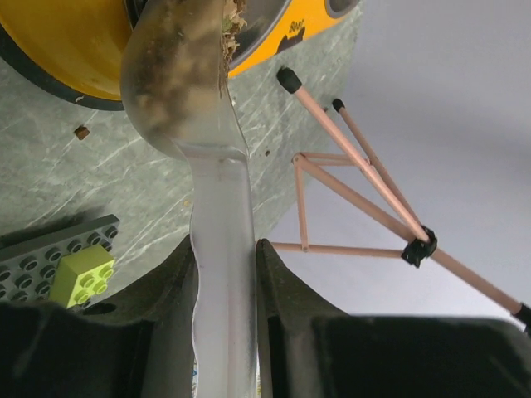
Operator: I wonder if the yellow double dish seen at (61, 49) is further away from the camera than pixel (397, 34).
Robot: nope
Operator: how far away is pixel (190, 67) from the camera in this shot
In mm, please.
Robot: It's roughly 140mm from the lens.
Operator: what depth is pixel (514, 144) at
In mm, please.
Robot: Looks like 575mm.
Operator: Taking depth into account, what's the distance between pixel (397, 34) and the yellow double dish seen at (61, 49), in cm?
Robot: It's about 49.1cm.
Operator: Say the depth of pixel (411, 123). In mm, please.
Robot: Its depth is about 682mm.
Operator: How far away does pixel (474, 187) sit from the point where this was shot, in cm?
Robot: It's 73.6cm away.
